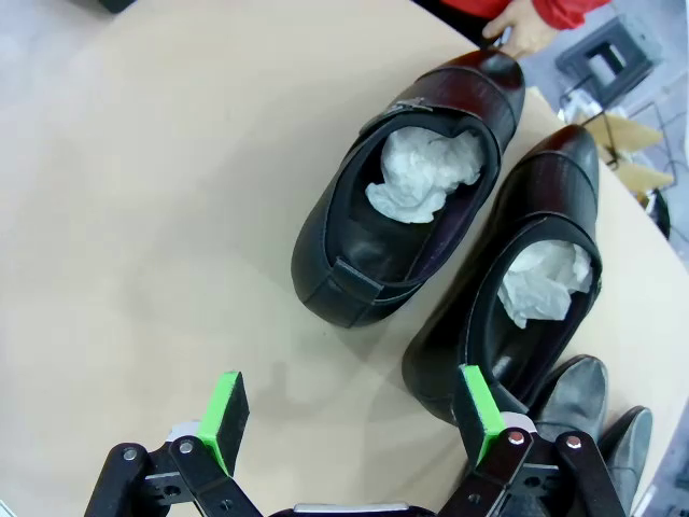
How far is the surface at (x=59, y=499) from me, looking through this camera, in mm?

roughly 203 millimeters

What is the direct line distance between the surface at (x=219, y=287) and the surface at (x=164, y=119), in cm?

roughly 13.8 centimeters

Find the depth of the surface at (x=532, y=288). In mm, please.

roughly 231 millimeters

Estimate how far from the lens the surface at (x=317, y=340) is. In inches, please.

roughly 10.1 inches

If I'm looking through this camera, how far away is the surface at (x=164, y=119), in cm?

roughly 26.2 centimeters

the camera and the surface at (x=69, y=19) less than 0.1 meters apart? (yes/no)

no

